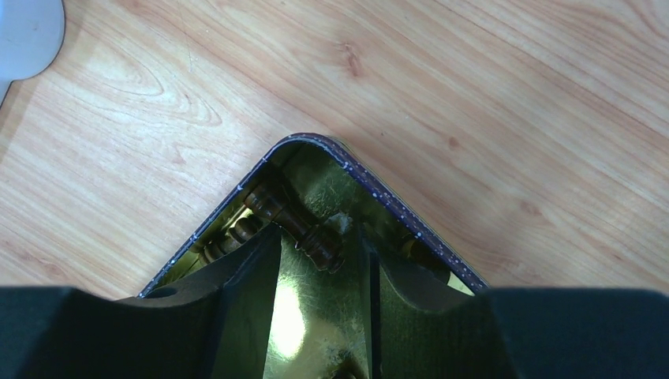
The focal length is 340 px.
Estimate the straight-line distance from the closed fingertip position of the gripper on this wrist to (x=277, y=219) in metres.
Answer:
0.019

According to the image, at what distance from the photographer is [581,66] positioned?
0.453 feet

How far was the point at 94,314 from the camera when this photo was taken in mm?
37

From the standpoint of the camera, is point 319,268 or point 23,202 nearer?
point 319,268

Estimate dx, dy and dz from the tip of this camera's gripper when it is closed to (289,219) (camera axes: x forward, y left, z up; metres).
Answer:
(0.002, 0.013, 0.005)

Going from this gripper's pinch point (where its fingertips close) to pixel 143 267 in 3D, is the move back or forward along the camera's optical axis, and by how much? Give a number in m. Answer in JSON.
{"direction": "forward", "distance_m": 0.024}

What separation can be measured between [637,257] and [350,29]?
6.24 inches

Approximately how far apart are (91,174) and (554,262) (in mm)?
225

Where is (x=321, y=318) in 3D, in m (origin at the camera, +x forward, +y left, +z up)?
(0.166, 0.005, -0.064)

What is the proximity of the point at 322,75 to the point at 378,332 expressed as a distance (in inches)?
4.33

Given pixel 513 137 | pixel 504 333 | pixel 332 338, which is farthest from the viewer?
pixel 332 338

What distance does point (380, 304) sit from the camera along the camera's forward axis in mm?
75

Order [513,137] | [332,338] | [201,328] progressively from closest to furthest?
[201,328], [513,137], [332,338]

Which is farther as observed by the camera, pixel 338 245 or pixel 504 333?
pixel 338 245

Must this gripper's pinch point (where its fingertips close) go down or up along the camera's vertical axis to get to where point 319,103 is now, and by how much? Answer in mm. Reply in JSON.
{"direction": "up", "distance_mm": 57}

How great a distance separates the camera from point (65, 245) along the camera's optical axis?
17.7cm

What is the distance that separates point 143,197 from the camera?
16.8 centimetres

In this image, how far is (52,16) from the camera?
0.155 m

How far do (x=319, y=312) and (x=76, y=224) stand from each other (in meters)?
0.133

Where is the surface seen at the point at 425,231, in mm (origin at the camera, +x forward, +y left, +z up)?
(147, -41, -19)

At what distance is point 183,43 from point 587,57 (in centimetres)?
17.4

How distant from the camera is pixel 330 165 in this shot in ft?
0.503

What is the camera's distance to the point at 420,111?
5.82 inches

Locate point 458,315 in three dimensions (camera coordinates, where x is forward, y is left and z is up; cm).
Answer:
(3.9, -1.5, -1.5)

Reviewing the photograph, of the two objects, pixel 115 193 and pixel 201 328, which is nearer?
pixel 201 328

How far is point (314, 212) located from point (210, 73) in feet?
0.262

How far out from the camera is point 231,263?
0.095 m
